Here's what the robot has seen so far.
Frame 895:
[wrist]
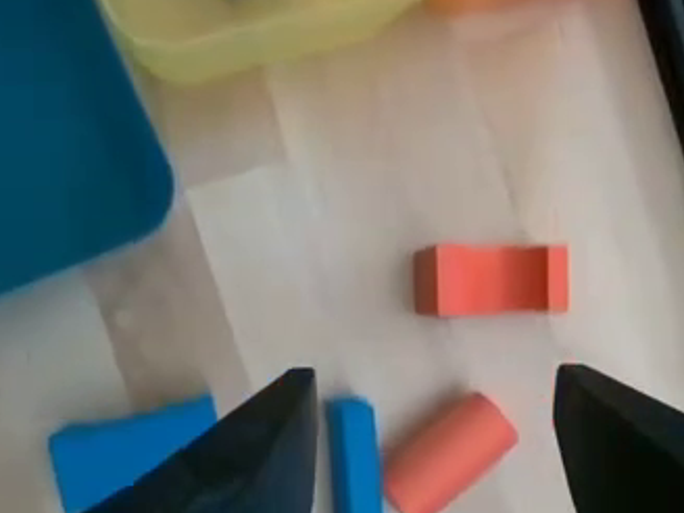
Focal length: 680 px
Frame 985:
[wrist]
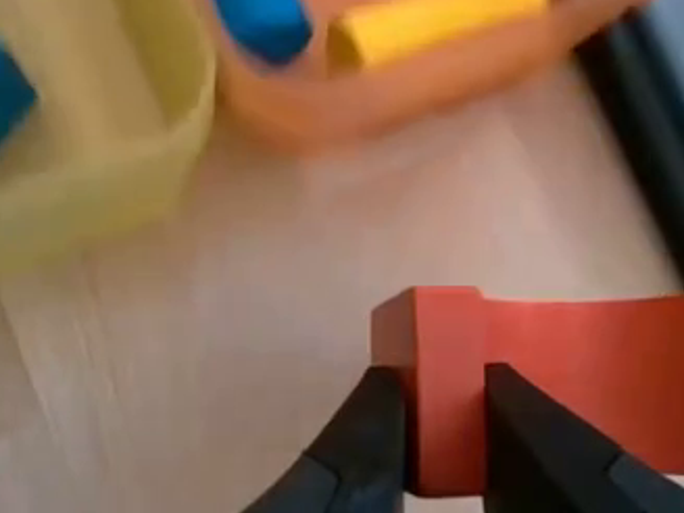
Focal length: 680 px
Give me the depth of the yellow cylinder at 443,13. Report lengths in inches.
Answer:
7.5in
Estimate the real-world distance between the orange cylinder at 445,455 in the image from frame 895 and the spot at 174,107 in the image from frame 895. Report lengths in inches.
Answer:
7.2in
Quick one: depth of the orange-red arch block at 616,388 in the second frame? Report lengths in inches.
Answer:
4.2in
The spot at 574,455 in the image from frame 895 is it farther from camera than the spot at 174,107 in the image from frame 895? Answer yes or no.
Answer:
No
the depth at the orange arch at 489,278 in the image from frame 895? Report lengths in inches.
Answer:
11.8in
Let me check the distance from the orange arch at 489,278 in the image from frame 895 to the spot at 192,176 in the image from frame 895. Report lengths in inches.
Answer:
5.3in
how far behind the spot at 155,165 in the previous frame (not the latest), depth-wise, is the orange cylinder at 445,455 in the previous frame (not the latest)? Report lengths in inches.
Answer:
1.9in
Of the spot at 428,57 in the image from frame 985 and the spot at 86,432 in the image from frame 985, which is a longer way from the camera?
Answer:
The spot at 86,432 in the image from frame 985
